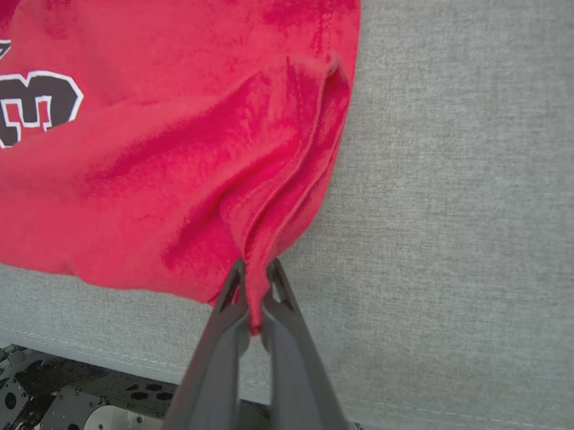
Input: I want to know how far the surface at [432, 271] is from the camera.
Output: 11.8 centimeters.
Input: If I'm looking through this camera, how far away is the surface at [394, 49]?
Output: 12.9 centimeters.
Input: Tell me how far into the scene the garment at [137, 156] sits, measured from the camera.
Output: 12.8 centimeters.
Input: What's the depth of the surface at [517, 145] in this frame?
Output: 12.0 centimeters.
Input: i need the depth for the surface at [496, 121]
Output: 12.1 centimeters.
